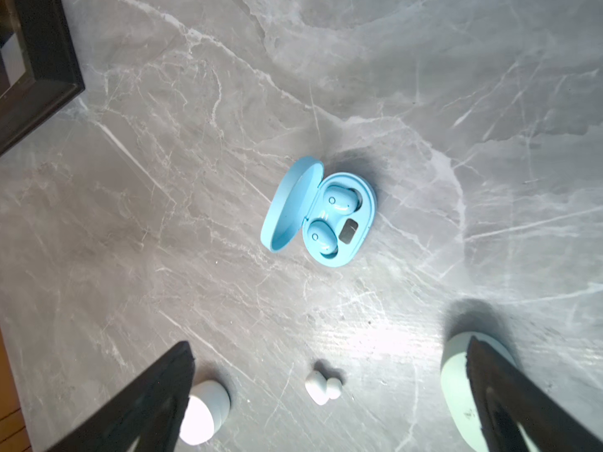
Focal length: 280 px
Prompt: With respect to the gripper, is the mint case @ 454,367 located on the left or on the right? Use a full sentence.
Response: For alignment with the mint case @ 454,367, the direction of travel is right.

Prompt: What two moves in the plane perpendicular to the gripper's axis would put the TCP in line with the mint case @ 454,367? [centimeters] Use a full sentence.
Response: The in-plane displacement from the gripper axis to the mint case @ 454,367 amounts to 6.6 cm right and 5.6 cm down.

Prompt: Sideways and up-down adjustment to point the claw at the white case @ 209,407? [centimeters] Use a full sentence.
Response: To point right at the white case @ 209,407, I need to shift 10.7 cm left and 17.2 cm down.

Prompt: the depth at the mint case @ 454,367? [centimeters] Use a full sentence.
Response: The mint case @ 454,367 has a depth from the camera of 15.1 cm.

